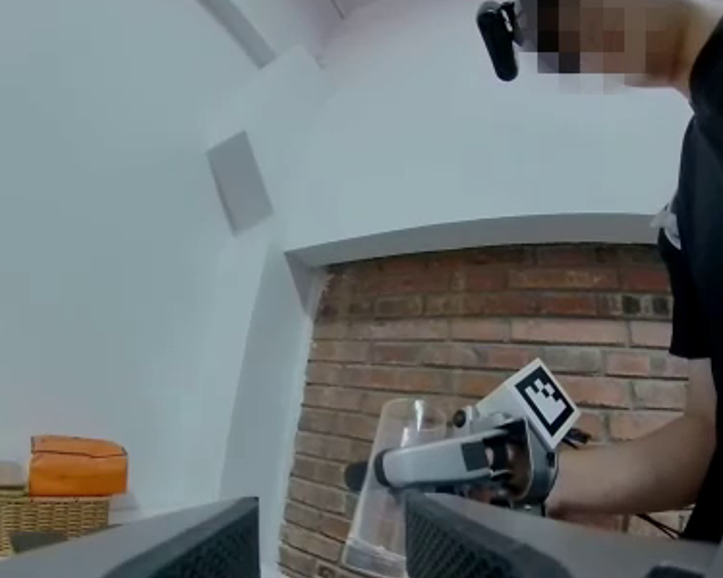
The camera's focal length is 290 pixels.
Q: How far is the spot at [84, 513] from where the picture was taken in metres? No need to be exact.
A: 0.22
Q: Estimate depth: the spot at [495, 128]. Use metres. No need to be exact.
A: 0.61
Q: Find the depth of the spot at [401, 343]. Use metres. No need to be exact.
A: 0.64
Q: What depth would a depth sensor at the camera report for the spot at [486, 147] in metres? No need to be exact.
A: 0.59
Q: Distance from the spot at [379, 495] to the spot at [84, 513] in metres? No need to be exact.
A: 0.45
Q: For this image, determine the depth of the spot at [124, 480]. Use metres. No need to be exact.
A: 0.30
